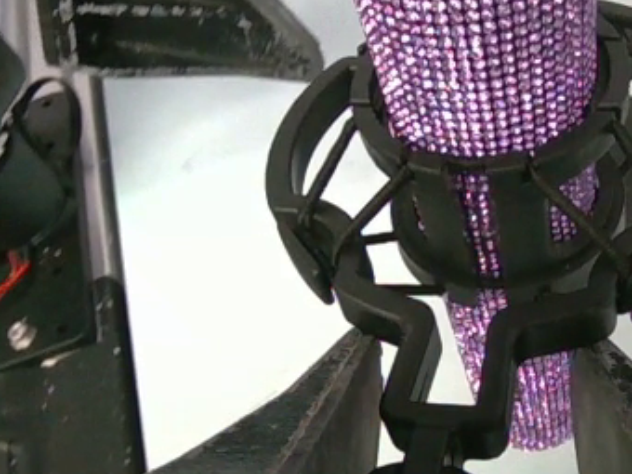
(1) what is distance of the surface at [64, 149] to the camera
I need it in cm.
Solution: 55 cm
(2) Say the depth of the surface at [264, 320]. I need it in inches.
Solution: 18 in
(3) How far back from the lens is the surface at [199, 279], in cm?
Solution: 48 cm
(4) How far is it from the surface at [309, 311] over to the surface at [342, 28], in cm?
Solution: 22 cm
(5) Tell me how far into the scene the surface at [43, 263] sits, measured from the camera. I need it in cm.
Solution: 50 cm
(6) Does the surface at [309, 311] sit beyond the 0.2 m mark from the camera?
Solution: Yes
